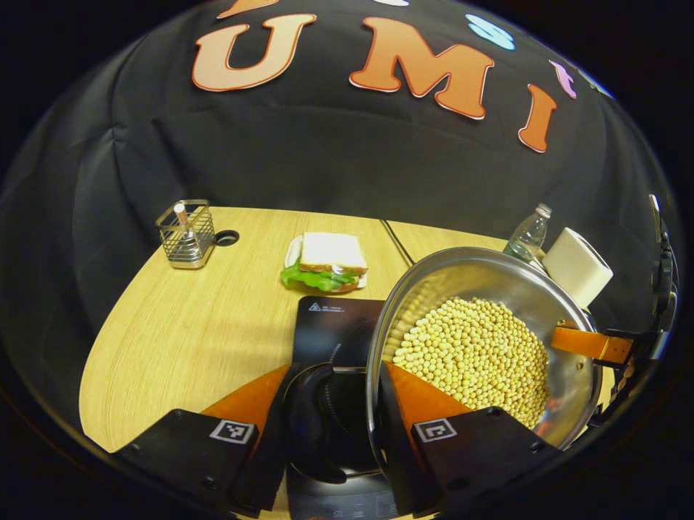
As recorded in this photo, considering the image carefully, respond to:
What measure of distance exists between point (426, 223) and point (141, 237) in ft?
2.862

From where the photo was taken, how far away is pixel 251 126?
0.421 meters

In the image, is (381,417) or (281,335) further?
(281,335)

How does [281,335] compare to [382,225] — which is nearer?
[281,335]

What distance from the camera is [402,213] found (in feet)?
2.047

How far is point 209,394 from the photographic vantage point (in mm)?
165

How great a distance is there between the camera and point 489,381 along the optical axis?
14.0 cm

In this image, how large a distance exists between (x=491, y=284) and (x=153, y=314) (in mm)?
401

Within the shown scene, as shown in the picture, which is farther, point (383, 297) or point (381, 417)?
point (383, 297)

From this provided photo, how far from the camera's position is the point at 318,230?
18.75 inches

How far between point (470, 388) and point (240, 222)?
498 millimetres

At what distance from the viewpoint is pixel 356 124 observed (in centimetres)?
43.7

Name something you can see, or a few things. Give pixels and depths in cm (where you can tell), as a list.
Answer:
- cooktop (331, 326)
- pot (482, 339): 17.1 cm
- bottle (528, 235): 29.8 cm

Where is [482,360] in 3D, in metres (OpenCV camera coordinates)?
(0.118, 0.096, 0.157)

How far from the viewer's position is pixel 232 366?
201 millimetres

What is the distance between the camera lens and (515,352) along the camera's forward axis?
16.0cm

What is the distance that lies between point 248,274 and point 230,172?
37.0cm

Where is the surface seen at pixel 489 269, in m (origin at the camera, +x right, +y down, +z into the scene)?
(0.131, 0.009, 0.184)
